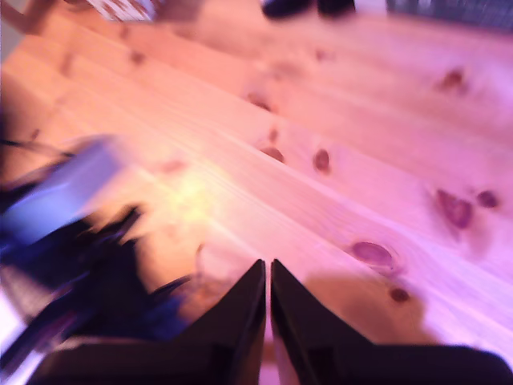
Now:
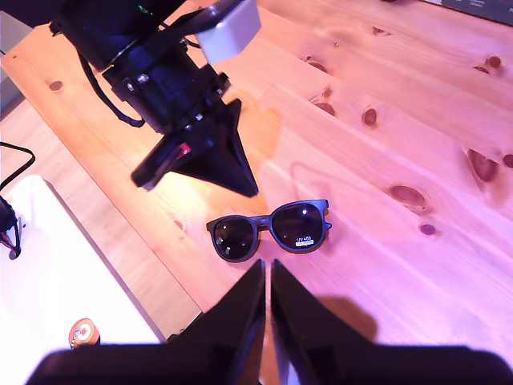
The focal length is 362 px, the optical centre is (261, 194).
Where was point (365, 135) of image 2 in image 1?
[318, 183]
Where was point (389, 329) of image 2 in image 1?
out of view
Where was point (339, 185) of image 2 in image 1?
[295, 247]
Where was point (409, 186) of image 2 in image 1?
[374, 242]
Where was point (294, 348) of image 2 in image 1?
on the gripper
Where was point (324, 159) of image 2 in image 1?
[276, 216]
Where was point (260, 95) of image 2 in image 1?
[203, 146]
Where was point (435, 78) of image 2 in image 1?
[390, 105]
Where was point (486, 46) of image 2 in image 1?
[443, 60]
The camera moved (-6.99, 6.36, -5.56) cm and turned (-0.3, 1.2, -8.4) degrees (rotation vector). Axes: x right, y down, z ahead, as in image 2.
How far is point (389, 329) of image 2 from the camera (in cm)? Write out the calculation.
Match in image 1: out of view, so can't triangulate
Estimated depth ≈ 33.7 cm
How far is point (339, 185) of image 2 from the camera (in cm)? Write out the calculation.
Match in image 1: (295, 247)
Lens distortion: small
With the camera's turn undone = (295, 247) rotated by (0.3, -1.2, 8.4) degrees = (279, 249)
Parallax in y = 249 - 185 = 64 px
Pixels from centre = 249 - 194 = 55 px
Depth = (focal length * move down - pixels from centre * move ahead) / parallax = (362 * 6.36 - 55 * (-5.56)) / 64 = (2302.32 - (-305.8)) / 64 = 2608.12 / 64 = 40.8 cm
